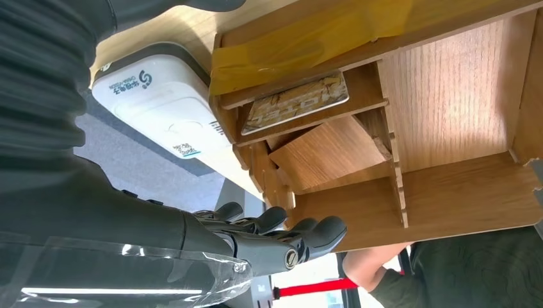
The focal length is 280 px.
I need to know if the point at (214, 131) is closer than 5.9 inches to the camera. -> Nope
Where along the depth axis is the point at (214, 131), counting from the camera in inches? Answer in a sentence. -> From the lens, the point at (214, 131) is about 12.3 inches away.
quick q: the point at (205, 91) under 24 inches from the cam? -> Yep
